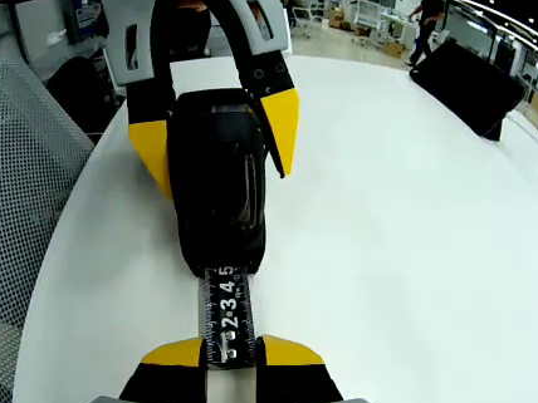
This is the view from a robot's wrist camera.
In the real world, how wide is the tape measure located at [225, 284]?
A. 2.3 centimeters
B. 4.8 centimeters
A. 2.3 centimeters
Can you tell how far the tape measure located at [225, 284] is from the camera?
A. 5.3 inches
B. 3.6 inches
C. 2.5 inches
A. 5.3 inches
